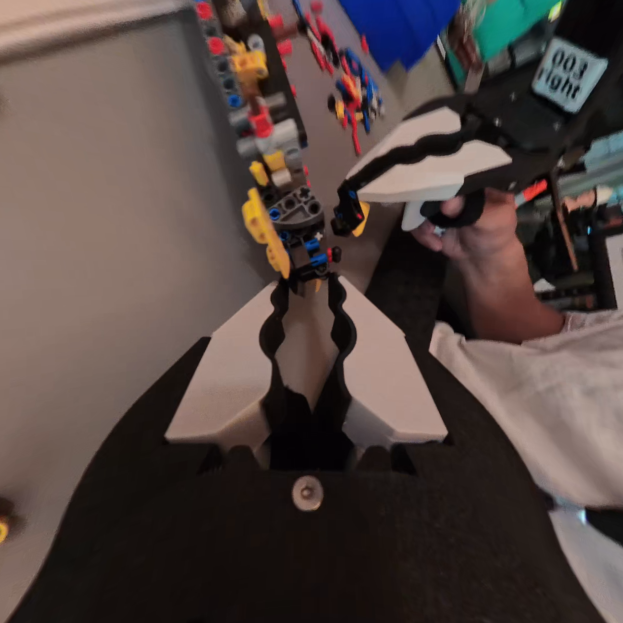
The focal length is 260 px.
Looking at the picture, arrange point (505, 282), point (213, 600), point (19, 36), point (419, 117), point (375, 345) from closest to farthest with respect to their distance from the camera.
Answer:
point (213, 600), point (375, 345), point (19, 36), point (419, 117), point (505, 282)

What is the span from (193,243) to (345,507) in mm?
150

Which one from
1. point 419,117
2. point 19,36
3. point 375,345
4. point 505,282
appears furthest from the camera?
point 505,282

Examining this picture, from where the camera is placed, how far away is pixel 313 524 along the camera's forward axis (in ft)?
0.15

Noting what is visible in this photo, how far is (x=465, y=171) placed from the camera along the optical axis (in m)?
0.16

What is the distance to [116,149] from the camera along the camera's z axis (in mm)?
135

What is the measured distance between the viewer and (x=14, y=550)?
0.304 feet

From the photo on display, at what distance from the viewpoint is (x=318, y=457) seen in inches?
6.46

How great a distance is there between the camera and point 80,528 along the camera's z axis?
0.158ft

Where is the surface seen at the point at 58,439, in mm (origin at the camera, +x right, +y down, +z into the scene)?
(-101, 51, 104)

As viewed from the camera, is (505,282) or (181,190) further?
(505,282)

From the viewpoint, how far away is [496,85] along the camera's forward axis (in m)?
1.01

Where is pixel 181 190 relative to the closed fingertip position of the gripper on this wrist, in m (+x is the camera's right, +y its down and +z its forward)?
(-0.076, -0.057, 0.001)

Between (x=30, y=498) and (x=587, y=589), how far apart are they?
28.3 centimetres

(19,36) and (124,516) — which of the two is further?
(19,36)

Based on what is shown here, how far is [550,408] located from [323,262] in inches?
8.80

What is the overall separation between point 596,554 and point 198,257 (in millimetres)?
298

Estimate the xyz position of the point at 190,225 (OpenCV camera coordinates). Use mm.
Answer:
(-71, -51, 154)

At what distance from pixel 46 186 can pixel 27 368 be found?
78 mm

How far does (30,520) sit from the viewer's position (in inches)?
3.78

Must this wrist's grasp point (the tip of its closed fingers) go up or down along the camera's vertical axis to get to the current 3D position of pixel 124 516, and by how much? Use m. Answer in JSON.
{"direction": "down", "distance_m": 0.053}

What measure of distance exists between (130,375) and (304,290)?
0.306 feet

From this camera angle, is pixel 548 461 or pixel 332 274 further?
pixel 548 461

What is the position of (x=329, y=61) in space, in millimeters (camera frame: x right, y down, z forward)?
(18, -262, 273)

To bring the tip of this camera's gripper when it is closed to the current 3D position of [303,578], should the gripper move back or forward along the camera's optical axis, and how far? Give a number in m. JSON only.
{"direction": "back", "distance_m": 0.113}

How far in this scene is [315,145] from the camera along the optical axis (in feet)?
0.79

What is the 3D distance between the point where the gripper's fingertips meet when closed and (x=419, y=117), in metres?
0.14
